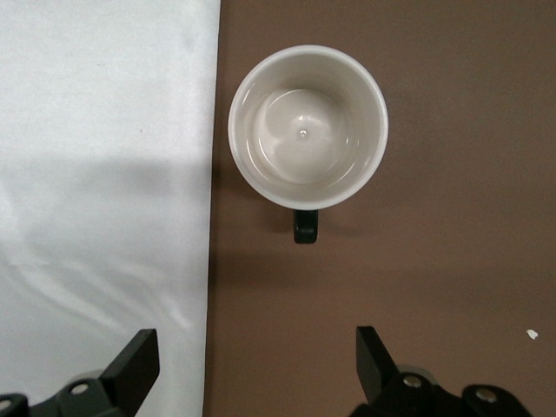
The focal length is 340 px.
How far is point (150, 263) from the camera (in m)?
0.307
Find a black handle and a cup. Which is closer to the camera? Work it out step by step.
Black handle: at (306, 219), depth ≈ 23.9 cm
Cup: at (307, 122), depth ≈ 28.0 cm
Depths: 23.9 < 28.0
Closer to the camera: black handle
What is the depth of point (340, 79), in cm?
22.4
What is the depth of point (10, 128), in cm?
28.9
